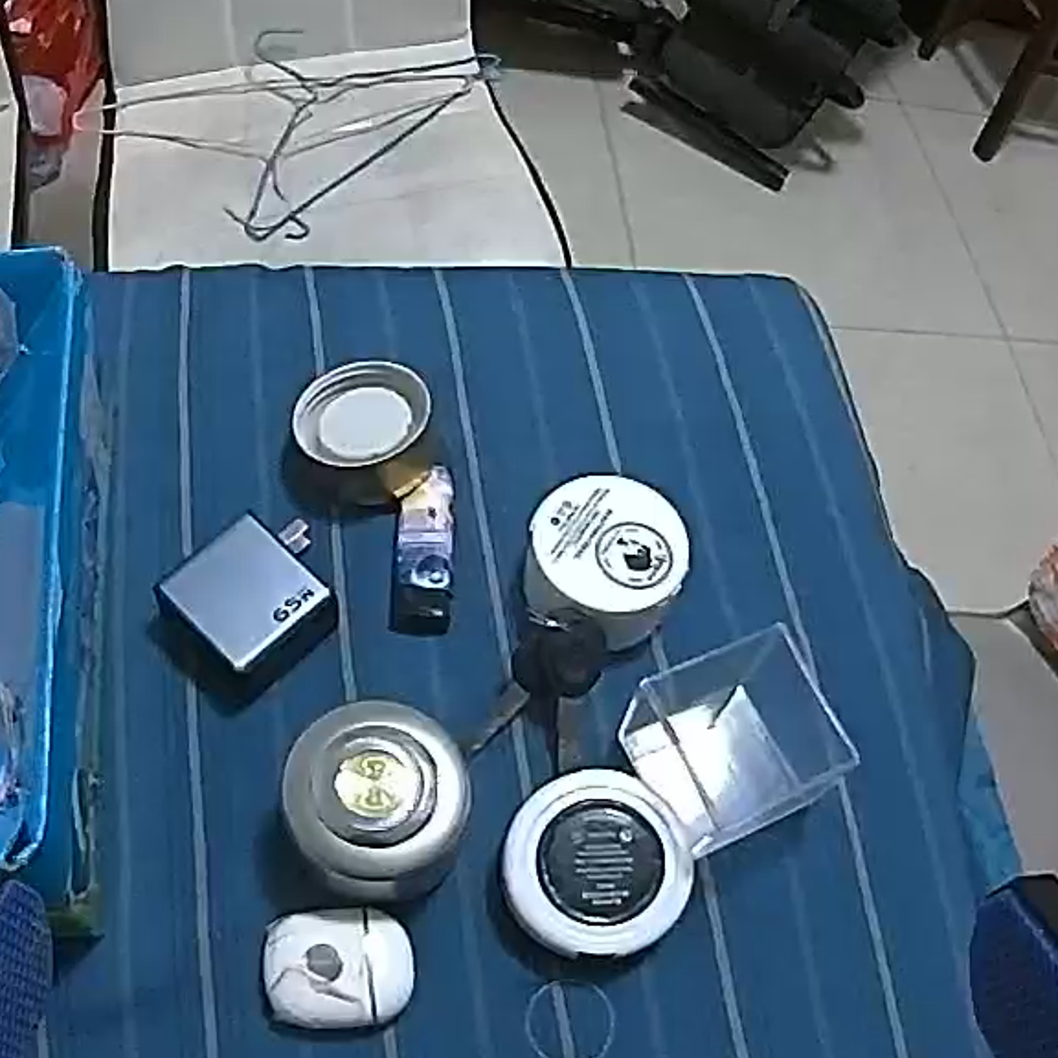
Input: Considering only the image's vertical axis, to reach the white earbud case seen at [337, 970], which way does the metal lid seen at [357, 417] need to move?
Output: down
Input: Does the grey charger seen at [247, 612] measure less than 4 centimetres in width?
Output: No.
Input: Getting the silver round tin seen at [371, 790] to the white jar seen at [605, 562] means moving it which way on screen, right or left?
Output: right
